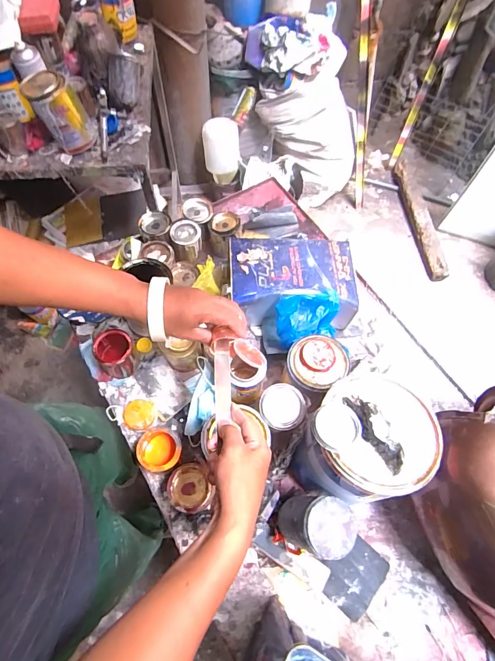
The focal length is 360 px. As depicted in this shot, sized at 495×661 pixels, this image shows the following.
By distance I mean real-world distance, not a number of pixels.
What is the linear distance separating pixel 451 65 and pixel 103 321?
85.98 inches

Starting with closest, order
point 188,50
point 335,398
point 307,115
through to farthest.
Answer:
point 335,398 → point 188,50 → point 307,115

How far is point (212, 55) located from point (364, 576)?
1810 millimetres

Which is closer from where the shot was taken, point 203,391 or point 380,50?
point 203,391

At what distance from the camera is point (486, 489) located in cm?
46.2

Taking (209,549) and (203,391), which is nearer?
(209,549)

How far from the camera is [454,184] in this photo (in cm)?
198.5

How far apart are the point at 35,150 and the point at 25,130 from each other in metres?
0.050

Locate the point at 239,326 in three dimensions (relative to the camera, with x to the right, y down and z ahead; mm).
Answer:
(-12, -5, 485)

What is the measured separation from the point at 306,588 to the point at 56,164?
3.562ft

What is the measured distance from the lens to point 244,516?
361 millimetres

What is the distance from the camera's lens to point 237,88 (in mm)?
1569

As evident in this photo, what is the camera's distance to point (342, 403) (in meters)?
0.495

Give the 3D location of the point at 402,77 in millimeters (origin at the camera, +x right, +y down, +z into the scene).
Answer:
(805, -1308, 1976)

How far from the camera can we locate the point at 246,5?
148.1cm

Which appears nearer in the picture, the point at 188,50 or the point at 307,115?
the point at 188,50

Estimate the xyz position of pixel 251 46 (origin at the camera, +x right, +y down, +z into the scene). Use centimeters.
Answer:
(1.5, -110.1, 146.3)

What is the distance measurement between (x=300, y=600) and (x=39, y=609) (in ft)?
1.380

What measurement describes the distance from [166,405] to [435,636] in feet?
1.895

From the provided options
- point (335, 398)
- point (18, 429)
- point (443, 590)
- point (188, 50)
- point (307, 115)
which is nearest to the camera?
point (18, 429)

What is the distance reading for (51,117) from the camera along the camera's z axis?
2.836 ft

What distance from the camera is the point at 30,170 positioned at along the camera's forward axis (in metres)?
0.936

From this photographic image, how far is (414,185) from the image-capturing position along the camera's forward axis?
6.354ft
